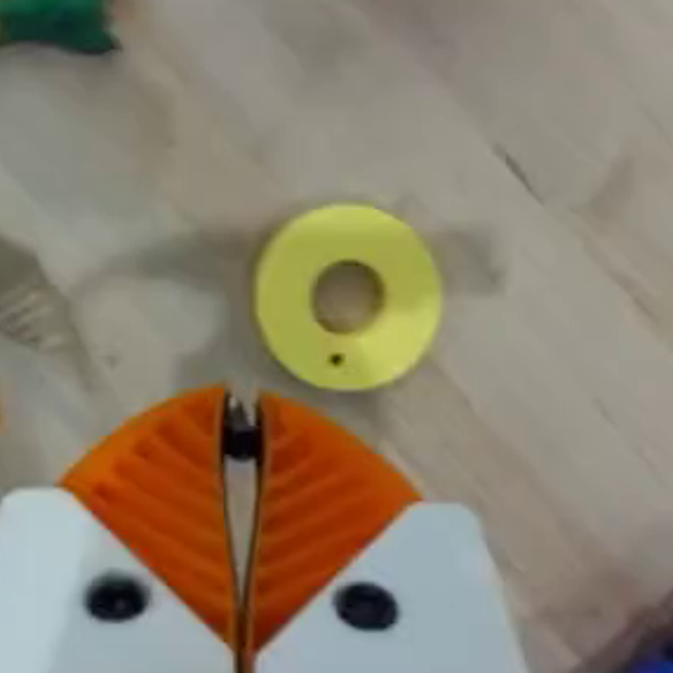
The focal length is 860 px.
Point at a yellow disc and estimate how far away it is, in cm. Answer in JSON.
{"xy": [358, 358], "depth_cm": 41.2}
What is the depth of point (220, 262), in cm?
42.0
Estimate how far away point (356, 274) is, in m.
0.421
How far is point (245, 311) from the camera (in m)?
0.424
